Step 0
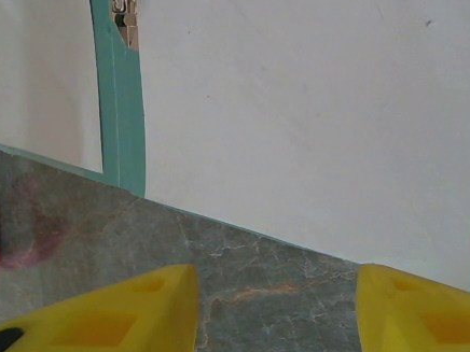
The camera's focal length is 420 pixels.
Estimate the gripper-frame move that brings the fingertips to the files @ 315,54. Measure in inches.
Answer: right: 0.7 in, up: 0.5 in and forward: 5.3 in
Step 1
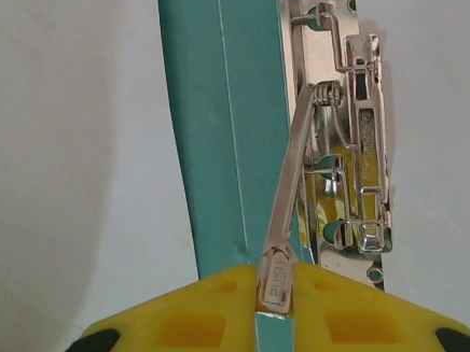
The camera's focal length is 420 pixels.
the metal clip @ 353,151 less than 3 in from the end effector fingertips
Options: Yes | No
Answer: Yes
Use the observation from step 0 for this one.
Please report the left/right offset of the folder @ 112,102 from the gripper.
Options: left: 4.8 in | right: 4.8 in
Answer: left: 4.8 in
